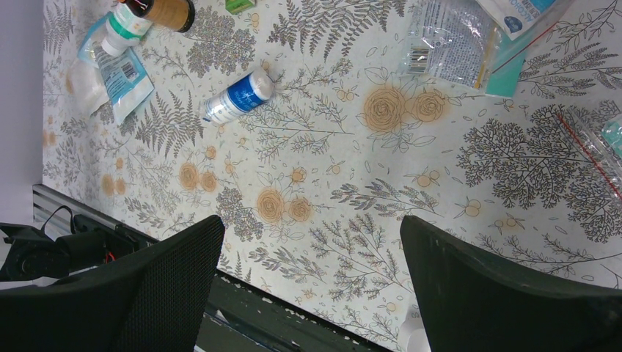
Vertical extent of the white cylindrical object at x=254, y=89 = 1.3 inches
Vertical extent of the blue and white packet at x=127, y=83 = 1.3 inches
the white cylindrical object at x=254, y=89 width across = 1.3 inches
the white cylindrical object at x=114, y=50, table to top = 1.0 inches
